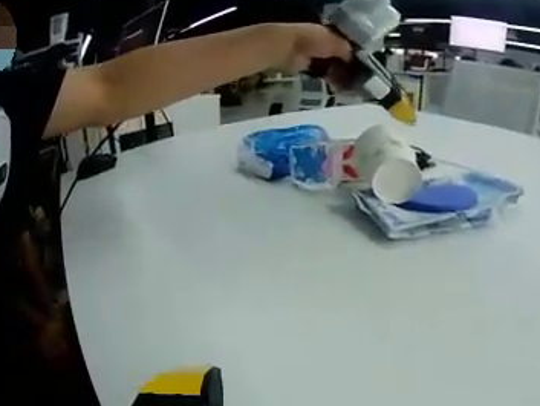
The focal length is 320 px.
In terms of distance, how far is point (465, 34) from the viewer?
8.522 ft

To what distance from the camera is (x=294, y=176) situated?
44.1cm

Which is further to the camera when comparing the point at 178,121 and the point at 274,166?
the point at 178,121

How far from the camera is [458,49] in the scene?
280.3cm

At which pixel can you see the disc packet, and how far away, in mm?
(448, 201), 309 mm

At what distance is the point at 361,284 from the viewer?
0.780ft

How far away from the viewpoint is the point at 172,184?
504mm

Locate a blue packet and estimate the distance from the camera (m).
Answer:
(285,149), 0.475 m

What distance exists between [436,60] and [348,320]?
3786 millimetres

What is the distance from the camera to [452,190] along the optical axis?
0.338 meters

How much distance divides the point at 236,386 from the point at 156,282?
0.443 ft

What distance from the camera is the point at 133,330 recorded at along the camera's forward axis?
0.715 ft

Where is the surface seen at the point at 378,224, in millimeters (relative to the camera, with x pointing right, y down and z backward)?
(102, 20, -293)

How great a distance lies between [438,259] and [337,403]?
165 mm

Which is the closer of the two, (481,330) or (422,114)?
(481,330)

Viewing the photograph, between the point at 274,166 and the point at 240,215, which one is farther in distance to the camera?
the point at 274,166

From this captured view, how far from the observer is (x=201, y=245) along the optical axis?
31.9cm

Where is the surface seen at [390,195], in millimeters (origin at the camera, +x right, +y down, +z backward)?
(124, -9, -319)

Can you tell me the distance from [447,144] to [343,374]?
23.96 inches

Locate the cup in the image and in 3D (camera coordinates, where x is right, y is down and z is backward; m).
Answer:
(395, 173), at (0.126, -0.031, -0.311)
